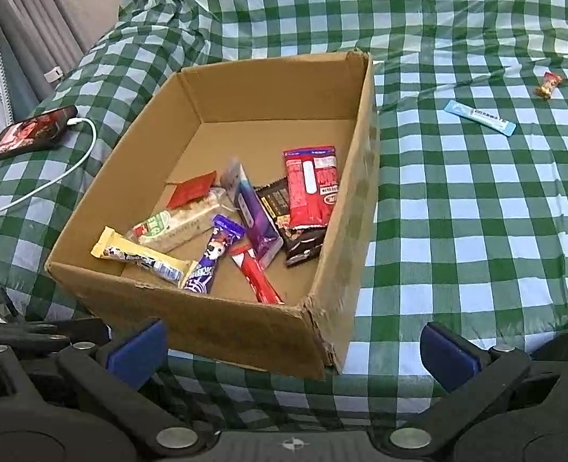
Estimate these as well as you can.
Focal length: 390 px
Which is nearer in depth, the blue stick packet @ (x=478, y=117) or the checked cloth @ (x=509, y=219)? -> checked cloth
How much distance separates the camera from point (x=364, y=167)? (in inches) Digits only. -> 14.9
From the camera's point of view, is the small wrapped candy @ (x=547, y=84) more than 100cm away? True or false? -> False.
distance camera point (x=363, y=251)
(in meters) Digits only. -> 0.394
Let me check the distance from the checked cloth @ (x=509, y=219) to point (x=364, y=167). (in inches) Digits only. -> 7.0
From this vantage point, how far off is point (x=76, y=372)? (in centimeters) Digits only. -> 7.4
